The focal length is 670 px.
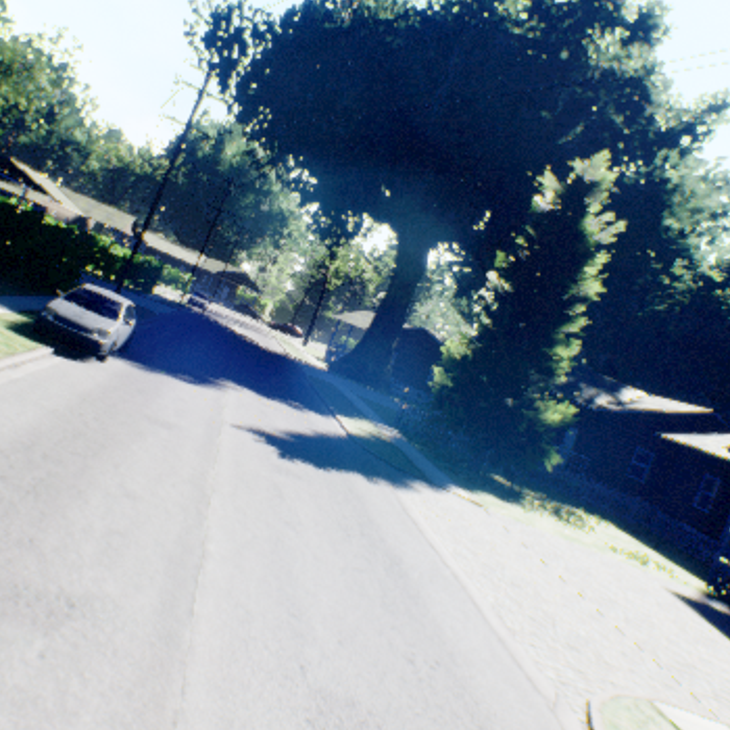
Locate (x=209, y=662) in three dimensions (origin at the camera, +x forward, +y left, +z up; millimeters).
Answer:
(6000, 1367, -2524)

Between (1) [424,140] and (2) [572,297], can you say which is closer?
(2) [572,297]

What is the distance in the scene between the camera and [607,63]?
52235mm

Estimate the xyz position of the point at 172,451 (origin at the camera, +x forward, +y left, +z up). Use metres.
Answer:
(11.80, 3.44, -1.47)

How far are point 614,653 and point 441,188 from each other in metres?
37.7

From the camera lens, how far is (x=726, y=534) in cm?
2338

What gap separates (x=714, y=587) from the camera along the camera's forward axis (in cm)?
2325

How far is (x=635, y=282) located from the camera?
2327 inches

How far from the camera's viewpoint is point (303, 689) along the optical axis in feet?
20.6

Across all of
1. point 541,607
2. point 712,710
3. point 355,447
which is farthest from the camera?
point 355,447

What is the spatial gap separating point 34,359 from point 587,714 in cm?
1205

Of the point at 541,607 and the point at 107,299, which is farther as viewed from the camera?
the point at 107,299

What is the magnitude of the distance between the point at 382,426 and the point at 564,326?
28.0ft

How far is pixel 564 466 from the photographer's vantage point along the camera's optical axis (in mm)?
35374

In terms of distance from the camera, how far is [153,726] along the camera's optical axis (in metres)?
4.89

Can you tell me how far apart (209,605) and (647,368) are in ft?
179

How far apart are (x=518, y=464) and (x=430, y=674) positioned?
63.6 feet

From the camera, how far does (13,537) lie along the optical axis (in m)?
6.52

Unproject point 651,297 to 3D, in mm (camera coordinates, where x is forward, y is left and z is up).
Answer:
(62214, -25700, 6535)

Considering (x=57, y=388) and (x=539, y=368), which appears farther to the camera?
(x=539, y=368)

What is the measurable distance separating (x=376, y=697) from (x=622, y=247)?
53488 mm

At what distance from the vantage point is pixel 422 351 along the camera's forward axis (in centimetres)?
6420

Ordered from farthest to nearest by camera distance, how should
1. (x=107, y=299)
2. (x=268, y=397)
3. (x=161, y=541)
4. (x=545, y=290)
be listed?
1. (x=545, y=290)
2. (x=268, y=397)
3. (x=107, y=299)
4. (x=161, y=541)
